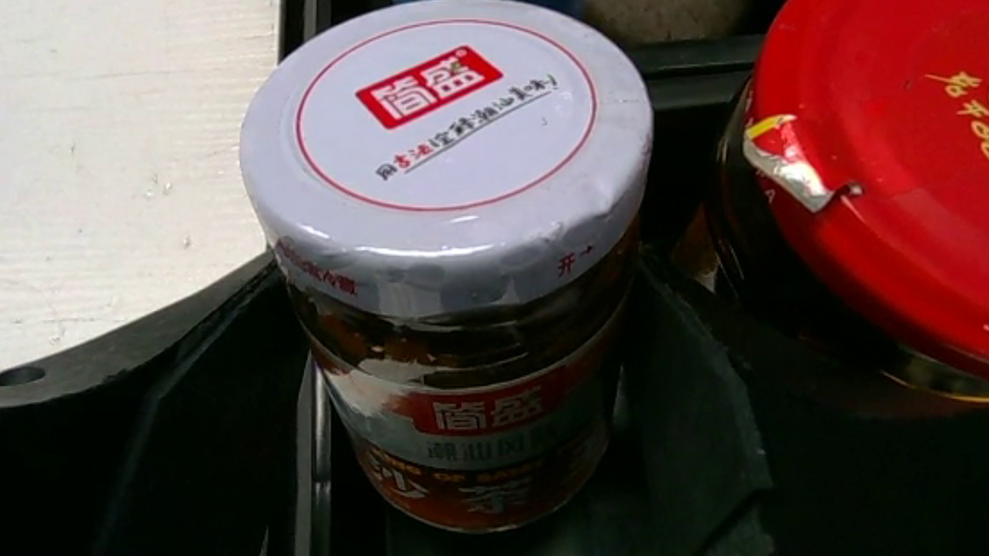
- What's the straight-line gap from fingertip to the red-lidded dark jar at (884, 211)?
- about 8.6 cm
